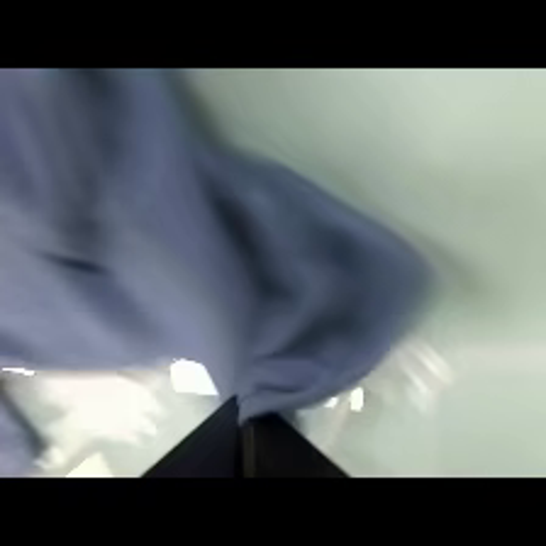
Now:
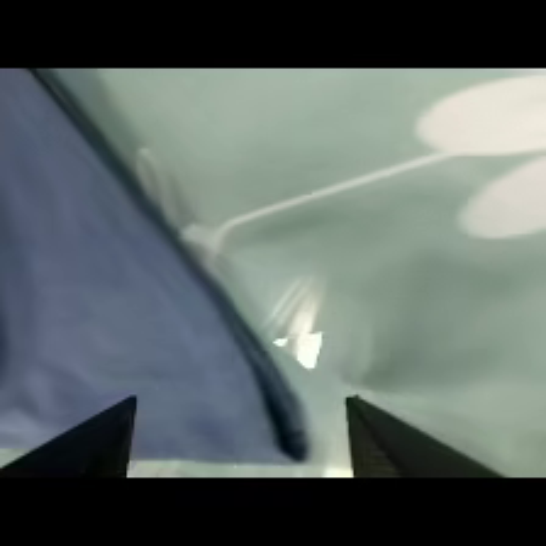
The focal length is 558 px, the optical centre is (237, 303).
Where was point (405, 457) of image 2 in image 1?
on the gripper
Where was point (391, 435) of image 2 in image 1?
on the gripper
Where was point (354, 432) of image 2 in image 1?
on the gripper
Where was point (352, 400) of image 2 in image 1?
on the gripper
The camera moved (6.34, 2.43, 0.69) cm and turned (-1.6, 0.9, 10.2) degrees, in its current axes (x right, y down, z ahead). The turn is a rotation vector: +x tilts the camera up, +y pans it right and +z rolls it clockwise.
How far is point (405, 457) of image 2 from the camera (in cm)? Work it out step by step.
Match in image 1: it moves with the camera, so can't triangulate
Depth ≈ 14.7 cm
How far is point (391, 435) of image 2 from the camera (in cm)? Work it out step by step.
Match in image 1: it moves with the camera, so can't triangulate
Depth ≈ 16.0 cm
